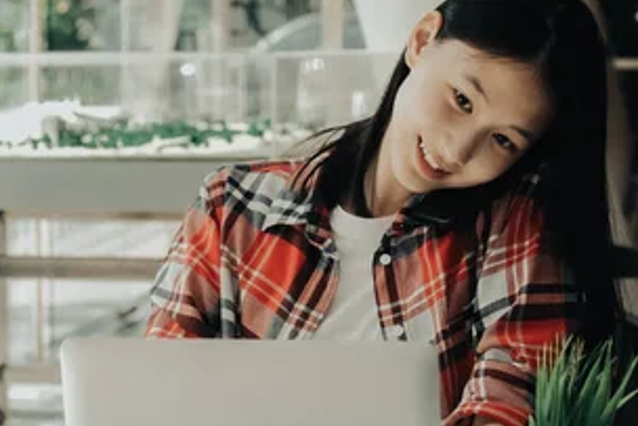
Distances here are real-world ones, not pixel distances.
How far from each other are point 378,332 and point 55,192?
379 centimetres

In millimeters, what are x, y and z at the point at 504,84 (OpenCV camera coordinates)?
(224, -155, 2304)

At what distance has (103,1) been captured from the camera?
7.13 m

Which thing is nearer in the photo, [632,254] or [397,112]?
[397,112]

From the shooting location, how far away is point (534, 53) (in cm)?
230

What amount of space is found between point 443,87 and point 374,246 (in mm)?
268

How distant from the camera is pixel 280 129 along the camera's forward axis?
6.28 meters

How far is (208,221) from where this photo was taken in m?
2.52

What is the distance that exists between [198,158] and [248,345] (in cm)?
454

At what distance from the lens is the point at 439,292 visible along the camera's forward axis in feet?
7.95

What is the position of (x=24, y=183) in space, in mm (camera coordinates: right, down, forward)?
(-957, -95, 6144)

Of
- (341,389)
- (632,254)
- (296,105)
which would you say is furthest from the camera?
(296,105)

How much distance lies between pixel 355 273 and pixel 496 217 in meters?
0.20

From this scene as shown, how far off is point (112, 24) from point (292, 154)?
4.59m

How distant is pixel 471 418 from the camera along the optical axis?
7.40ft

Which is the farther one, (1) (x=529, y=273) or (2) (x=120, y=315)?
(2) (x=120, y=315)

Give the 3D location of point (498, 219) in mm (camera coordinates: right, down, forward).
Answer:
(226, 8, 2408)

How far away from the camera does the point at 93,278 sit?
5.82 m

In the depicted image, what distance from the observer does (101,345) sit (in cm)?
165

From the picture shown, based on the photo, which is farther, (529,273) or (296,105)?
(296,105)

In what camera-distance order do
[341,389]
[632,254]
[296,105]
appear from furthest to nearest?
[296,105], [632,254], [341,389]

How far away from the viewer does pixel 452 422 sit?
2.26m

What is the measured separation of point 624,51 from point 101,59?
17.7 ft
